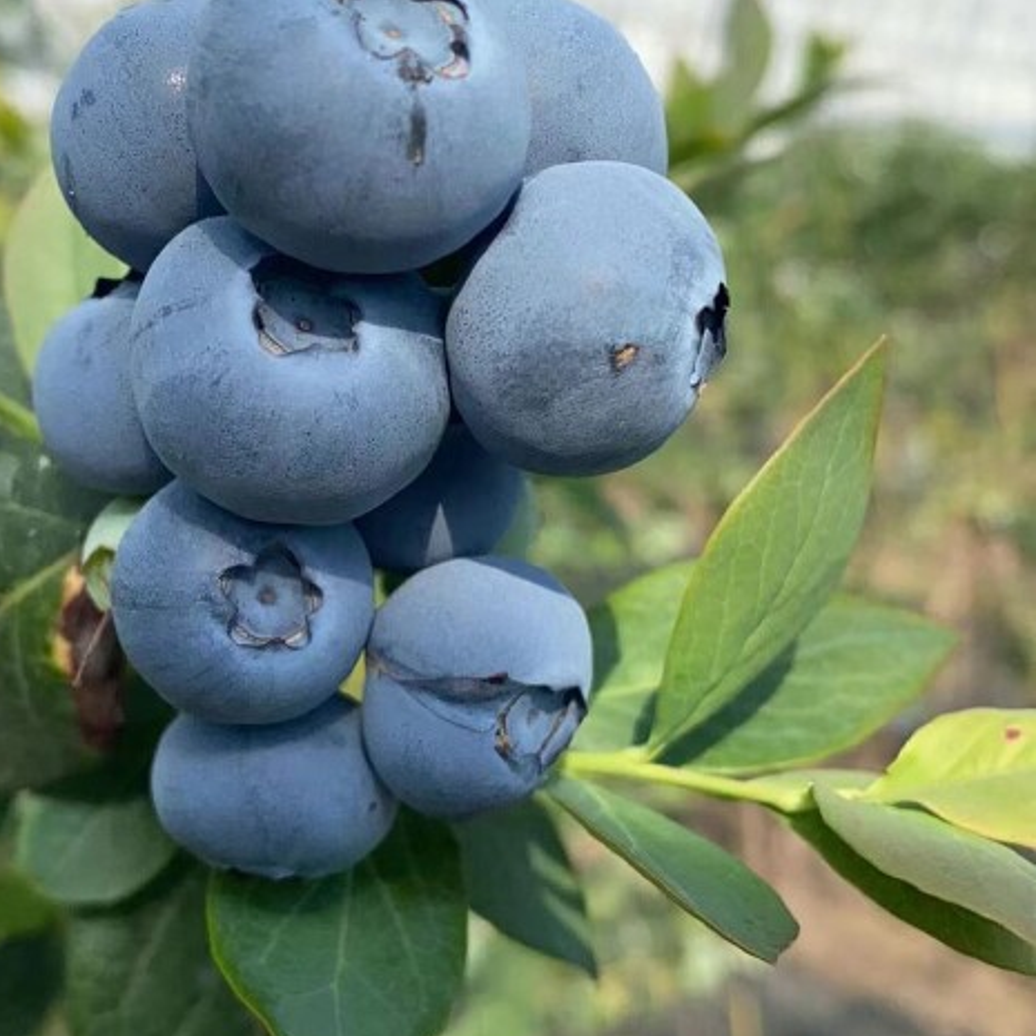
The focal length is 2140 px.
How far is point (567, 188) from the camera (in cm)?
12.2
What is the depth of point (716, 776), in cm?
15.3
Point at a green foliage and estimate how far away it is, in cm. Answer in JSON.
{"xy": [774, 558], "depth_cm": 14.2}
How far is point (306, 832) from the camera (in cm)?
13.5
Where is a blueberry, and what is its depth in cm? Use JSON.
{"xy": [286, 377], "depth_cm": 11.9}
